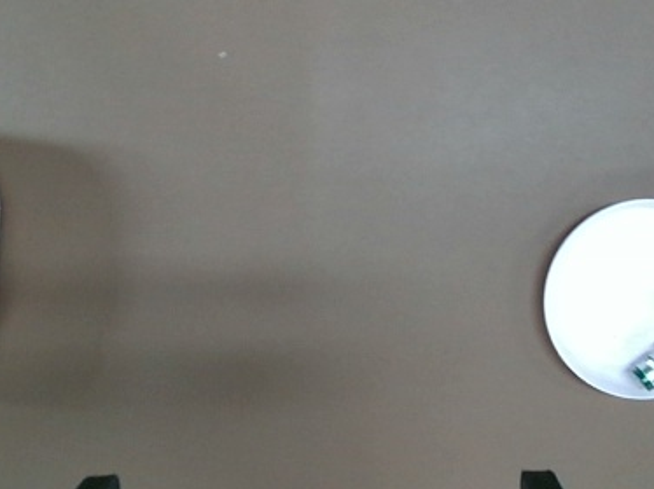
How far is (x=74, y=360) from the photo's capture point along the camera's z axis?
0.66m

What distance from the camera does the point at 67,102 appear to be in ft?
2.09

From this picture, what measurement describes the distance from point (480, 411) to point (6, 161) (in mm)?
504

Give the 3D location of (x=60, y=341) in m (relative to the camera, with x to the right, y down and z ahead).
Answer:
(-0.253, 0.093, 0.659)

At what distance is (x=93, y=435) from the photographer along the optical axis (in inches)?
26.19

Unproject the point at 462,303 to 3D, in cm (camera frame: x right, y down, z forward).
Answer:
(12.7, 5.5, 62.8)

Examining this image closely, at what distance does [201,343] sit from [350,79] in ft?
0.93

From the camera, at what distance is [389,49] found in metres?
0.61

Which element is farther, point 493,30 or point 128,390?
point 128,390

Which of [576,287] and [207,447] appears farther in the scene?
[207,447]

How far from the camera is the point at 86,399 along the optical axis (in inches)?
26.08

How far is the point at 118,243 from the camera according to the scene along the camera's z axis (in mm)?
647

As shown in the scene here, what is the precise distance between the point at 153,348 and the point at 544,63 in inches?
17.75

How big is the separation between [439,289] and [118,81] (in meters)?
0.35

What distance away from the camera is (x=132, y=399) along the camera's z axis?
25.95 inches

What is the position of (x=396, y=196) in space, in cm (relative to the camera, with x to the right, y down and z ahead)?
(6.4, -4.4, 62.4)

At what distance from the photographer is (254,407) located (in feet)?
2.14

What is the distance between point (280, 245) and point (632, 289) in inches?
12.94

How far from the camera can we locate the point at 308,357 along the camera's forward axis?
64.3 centimetres

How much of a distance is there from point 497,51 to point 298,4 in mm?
186
